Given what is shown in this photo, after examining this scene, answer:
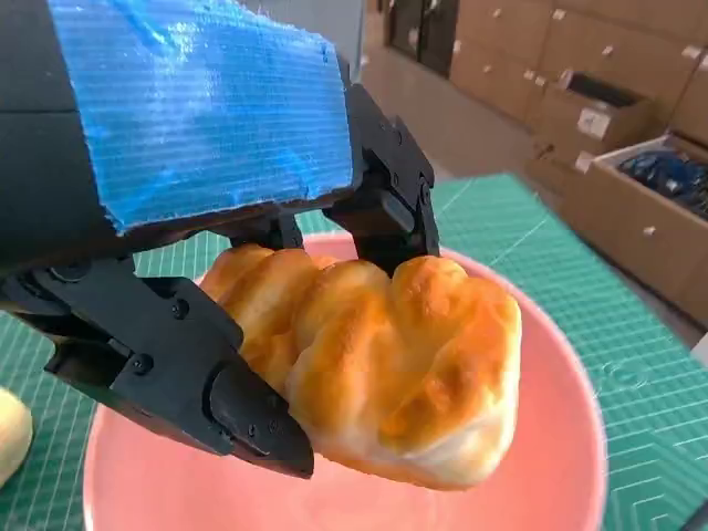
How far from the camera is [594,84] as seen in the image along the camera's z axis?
65.00 inches

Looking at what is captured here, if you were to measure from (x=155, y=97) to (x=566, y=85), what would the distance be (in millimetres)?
2004

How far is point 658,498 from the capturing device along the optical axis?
231mm

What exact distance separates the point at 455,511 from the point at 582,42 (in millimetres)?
2027

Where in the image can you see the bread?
(382, 358)

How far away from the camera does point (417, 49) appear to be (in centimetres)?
282.3

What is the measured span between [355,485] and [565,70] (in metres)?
2.07

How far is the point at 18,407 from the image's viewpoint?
0.780 ft

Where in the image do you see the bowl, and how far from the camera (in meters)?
(559, 466), 0.172 meters

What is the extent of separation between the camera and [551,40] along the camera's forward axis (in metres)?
1.86

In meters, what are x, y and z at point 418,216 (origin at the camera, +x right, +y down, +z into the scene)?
(0.019, -0.015, 0.127)

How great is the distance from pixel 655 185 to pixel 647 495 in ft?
4.64

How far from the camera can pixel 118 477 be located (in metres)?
0.16

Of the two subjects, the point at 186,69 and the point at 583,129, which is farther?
the point at 583,129

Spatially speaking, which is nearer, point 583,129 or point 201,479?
point 201,479

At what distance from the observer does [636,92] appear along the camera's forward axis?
5.171 ft

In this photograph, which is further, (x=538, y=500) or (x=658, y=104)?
(x=658, y=104)

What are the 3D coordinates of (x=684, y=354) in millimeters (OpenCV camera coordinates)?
(235, 61, 304)

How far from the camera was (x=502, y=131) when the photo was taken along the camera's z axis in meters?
2.12
